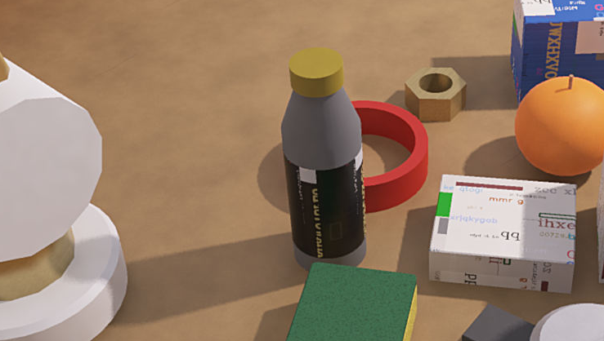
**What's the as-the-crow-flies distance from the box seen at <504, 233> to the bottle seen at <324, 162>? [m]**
~0.124 m

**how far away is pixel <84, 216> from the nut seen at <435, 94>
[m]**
I get 0.263 m.

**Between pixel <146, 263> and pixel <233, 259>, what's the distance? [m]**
The distance is about 0.055 m.

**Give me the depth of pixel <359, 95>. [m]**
It's roughly 0.816 m from the lens.

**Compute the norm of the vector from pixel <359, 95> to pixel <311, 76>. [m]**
Close to 0.229 m.

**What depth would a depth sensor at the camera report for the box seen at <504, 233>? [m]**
I'd estimate 0.654 m.

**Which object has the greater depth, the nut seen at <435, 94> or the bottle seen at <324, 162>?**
The nut, it's more distant.

